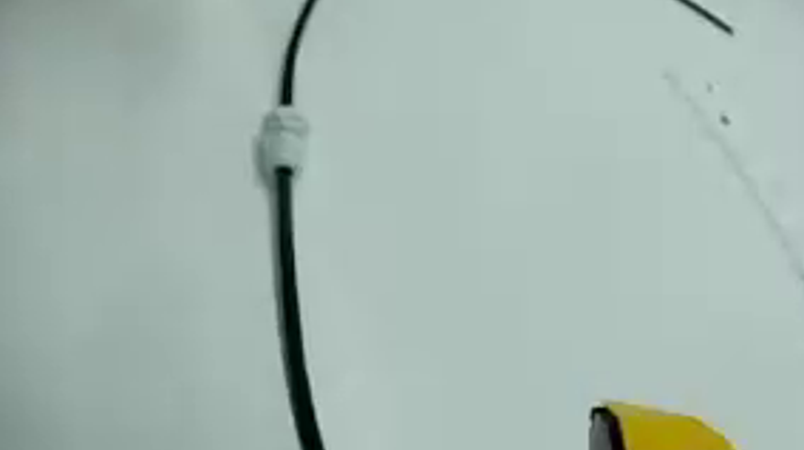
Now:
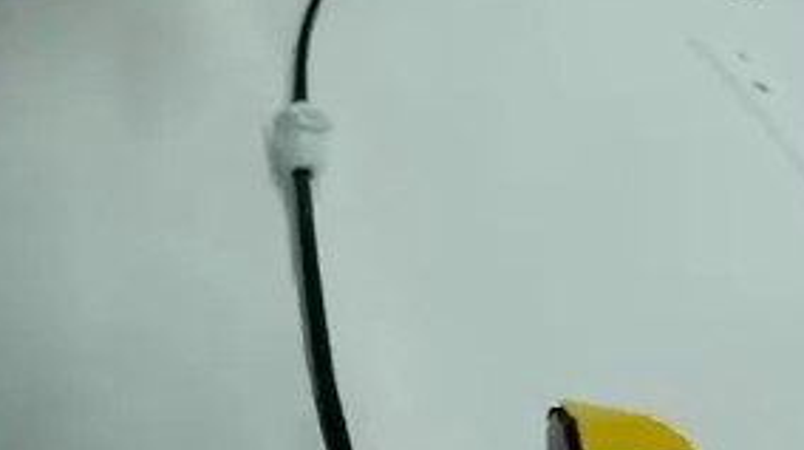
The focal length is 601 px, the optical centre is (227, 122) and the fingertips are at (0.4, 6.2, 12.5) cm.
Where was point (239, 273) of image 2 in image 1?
[222, 264]
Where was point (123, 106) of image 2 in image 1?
[120, 102]
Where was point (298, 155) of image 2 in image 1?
[281, 155]
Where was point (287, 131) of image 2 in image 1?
[272, 132]
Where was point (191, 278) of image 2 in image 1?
[177, 267]
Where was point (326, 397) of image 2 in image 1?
[298, 389]
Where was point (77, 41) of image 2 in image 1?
[83, 36]
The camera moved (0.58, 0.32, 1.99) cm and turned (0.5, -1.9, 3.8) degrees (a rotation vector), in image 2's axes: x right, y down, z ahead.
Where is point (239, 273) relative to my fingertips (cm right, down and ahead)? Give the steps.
Same point in image 1: (222, 264)
Lens distortion: too large to triangulate
Depth by eye ≈ 22.2 cm
Right of the camera = (x - centre x) * depth / focal length = (239 - 227) * 22.2 / 601 = 0.4 cm
Down from the camera = (y - centre y) * depth / focal length = (273 - 122) * 22.2 / 601 = 5.6 cm
From the fingertips = (right, down, depth) - fingertips = (0.4, 5.6, 22.2) - (0.4, 6.2, 12.5) = (0.0, -0.6, 9.7) cm
Is that point where the fingertips would close? no
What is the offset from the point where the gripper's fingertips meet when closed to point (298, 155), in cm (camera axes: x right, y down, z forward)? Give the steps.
Same point in image 1: (281, 155)
Lens distortion: small
Without the rotation = (281, 155) rotated by (-0.5, 1.9, -3.8) degrees = (303, 156)
Parallax in x = 303 - 298 = 5 px, too small to triangulate
Depth by eye ≈ 25.6 cm
Right of the camera = (x - centre x) * depth / focal length = (298 - 227) * 25.6 / 601 = 3.0 cm
Down from the camera = (y - centre y) * depth / focal length = (155 - 122) * 25.6 / 601 = 1.4 cm
From the fingertips = (right, down, depth) - fingertips = (3.0, 1.4, 25.6) - (0.4, 6.2, 12.5) = (2.6, -4.8, 13.1) cm
Is that point where the fingertips would close? no
